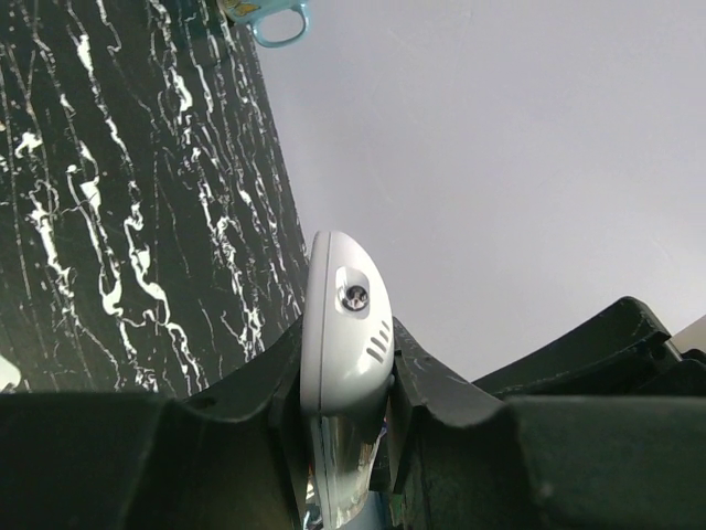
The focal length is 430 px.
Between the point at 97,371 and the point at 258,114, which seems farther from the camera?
the point at 258,114

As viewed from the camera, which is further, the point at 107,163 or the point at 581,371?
the point at 107,163

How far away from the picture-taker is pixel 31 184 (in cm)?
25.4

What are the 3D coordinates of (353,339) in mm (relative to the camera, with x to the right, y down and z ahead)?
(0, 14, 84)

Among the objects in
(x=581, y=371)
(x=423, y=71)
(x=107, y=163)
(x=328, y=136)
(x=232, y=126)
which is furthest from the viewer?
(x=328, y=136)

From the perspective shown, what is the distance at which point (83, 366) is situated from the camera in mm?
266

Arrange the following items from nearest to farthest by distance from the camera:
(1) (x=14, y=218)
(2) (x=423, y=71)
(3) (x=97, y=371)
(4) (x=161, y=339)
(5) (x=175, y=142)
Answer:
(1) (x=14, y=218), (3) (x=97, y=371), (4) (x=161, y=339), (5) (x=175, y=142), (2) (x=423, y=71)

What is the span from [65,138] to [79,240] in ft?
0.227

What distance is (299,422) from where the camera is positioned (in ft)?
0.304

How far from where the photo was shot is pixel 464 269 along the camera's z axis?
0.751m

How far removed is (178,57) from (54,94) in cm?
18.8

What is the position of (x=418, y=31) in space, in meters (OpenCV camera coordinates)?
(0.101, -0.376, 0.676)

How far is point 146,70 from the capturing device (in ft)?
1.256

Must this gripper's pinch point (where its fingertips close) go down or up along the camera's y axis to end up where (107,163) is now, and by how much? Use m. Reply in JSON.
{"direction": "up", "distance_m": 0.097}

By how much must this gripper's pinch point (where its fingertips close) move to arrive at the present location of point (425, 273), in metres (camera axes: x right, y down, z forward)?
(0.127, -0.012, 0.616)

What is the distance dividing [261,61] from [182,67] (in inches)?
10.58

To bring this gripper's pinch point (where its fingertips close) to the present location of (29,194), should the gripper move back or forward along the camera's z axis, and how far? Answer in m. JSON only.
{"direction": "forward", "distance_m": 0.102}

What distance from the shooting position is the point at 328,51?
0.704m

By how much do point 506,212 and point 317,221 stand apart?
1.062 ft

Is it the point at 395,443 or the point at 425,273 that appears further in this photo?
the point at 425,273

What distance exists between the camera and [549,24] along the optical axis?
25.34 inches

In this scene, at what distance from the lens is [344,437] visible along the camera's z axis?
88mm

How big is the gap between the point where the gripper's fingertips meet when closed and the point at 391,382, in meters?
0.049

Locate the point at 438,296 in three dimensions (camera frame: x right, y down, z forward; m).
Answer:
(0.150, 0.049, 0.771)

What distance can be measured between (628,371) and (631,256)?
2.045 ft

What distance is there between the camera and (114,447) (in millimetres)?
31

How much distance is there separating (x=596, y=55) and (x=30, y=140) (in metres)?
0.723
